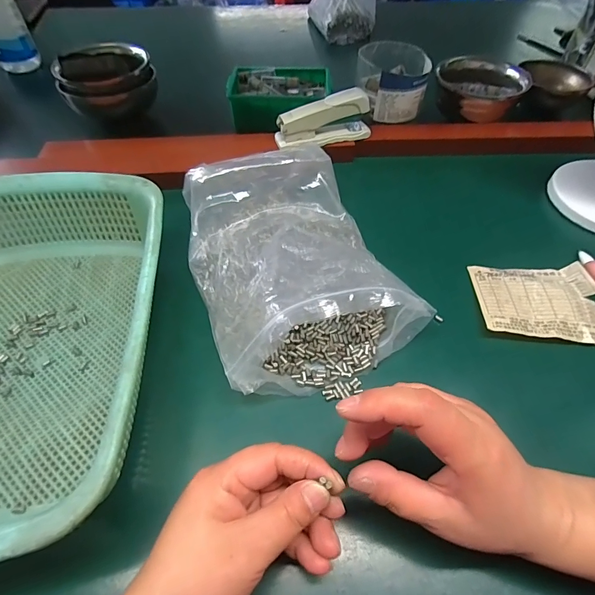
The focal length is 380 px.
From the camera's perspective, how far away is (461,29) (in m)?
1.42

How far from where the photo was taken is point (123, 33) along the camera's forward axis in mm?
736

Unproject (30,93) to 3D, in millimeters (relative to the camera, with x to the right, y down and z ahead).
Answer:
(-499, -382, 706)

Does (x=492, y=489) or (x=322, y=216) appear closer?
(x=492, y=489)

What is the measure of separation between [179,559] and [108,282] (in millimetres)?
263

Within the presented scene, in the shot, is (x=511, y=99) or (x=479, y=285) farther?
(x=511, y=99)

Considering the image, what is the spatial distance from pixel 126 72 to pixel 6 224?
290 mm

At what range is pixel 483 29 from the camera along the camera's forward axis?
135.8 cm

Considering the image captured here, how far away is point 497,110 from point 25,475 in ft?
2.13

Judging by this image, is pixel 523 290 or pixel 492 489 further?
pixel 523 290

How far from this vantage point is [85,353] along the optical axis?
12.76 inches

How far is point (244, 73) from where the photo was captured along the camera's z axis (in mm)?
550

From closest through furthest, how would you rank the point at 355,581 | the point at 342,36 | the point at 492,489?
the point at 492,489, the point at 355,581, the point at 342,36

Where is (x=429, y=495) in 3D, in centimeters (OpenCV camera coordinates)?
(7.0, 10.5, 19.9)

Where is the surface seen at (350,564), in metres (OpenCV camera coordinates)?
(0.033, 0.168, 0.238)

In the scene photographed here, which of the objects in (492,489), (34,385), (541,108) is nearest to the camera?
(492,489)

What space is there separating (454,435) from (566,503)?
0.09 metres

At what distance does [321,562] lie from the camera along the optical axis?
0.20m

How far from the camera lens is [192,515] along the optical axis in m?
0.19

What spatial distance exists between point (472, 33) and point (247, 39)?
1070 mm

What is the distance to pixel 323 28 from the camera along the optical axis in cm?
75.0

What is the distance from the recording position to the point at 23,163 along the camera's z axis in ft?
1.62

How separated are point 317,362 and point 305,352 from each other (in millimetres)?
13
